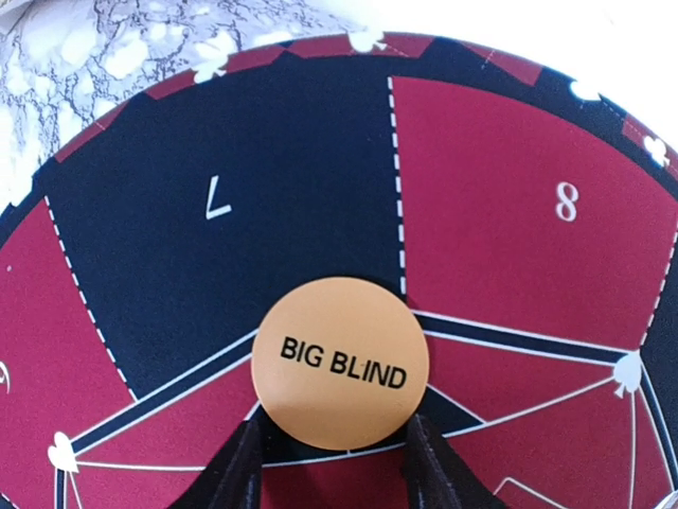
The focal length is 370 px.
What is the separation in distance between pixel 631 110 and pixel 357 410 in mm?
166

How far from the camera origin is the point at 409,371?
9.5 cm

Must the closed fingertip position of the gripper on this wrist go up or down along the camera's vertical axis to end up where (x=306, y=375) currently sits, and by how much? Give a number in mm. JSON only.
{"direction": "up", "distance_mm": 18}

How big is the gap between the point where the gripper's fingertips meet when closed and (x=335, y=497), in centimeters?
2.1

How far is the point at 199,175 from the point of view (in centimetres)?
11.3

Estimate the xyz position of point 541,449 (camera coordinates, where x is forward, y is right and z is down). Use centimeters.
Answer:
(9.1, 6.7, 6.2)

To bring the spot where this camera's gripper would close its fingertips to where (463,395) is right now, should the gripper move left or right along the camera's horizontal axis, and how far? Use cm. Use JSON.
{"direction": "right", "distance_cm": 3.7}

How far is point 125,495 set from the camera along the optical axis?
0.09m

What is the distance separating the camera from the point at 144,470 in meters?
0.09

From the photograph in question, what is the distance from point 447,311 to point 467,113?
67 millimetres

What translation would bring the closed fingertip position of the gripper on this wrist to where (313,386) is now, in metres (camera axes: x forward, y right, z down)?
(0.001, -0.006, -0.015)

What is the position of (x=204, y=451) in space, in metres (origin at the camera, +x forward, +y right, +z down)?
(0.095, -0.038, 0.060)

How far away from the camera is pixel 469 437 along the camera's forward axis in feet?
0.31

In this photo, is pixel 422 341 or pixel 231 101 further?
pixel 231 101

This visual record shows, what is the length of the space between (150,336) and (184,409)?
0.03 meters

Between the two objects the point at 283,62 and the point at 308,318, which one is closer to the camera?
the point at 308,318

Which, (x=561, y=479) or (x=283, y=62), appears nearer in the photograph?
(x=561, y=479)

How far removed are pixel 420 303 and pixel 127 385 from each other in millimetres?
95

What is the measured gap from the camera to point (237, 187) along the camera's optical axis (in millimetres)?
111

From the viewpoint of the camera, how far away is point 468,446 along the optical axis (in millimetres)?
93

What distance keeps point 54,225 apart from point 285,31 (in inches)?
4.62

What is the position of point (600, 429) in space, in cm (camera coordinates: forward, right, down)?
(9.0, 9.1, 6.0)

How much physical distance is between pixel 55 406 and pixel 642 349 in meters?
0.21

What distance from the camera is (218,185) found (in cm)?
11.1

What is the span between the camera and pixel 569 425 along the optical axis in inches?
3.60
